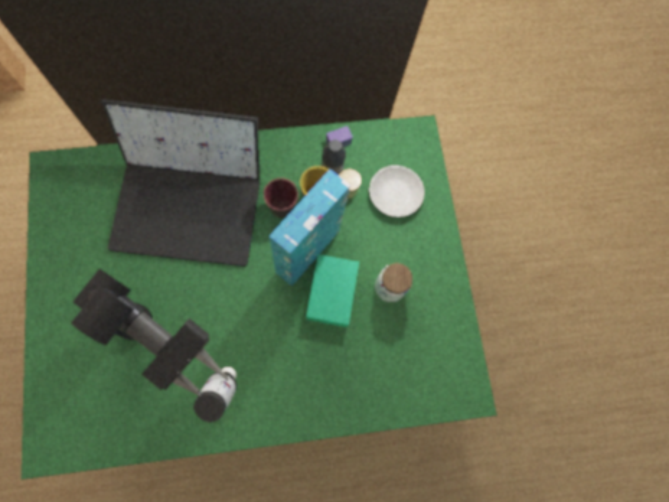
Q: Judge whether the bottle at (x=333, y=157) lies more than 9 ft away from the camera. Answer yes or no.
A: No
Q: Guess how far the laptop at (x=185, y=183) is from the lens.
A: Approximately 4.3 ft
Q: Between the jar at (x=394, y=282) and the box at (x=309, y=227), which is further from where the shot was taken?
A: The jar
Q: i need the depth for the surface at (x=150, y=205)
A: Approximately 4.2 ft
Q: Next, the distance between the jar at (x=394, y=282) and the box at (x=309, y=227).
A: Approximately 0.9 ft
